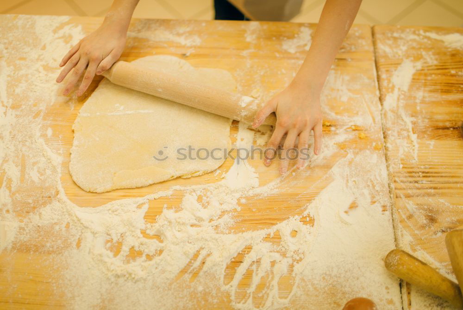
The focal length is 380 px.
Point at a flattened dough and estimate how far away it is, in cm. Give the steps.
Position in the image: (145, 133)
Edges: (69, 165), (235, 87)
Apparent span = √((235 − 69)² + (165 − 87)²) = 183 px
Real span ≈ 31.0 cm
Distance from the camera = focal length × real span ÷ apparent span = 380 × 31.0 ÷ 183 = 64.4 cm
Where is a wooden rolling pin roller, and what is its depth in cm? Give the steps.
Position in the image: (184, 92)
Edges: (104, 72), (275, 118)
Apparent span = √((275 − 104)² + (118 − 72)²) = 177 px
Real span ≈ 30.0 cm
Distance from the camera = focal length × real span ÷ apparent span = 380 × 30.0 ÷ 177 = 64.4 cm
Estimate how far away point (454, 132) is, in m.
0.643
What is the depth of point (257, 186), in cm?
61.0
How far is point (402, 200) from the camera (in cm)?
59.3
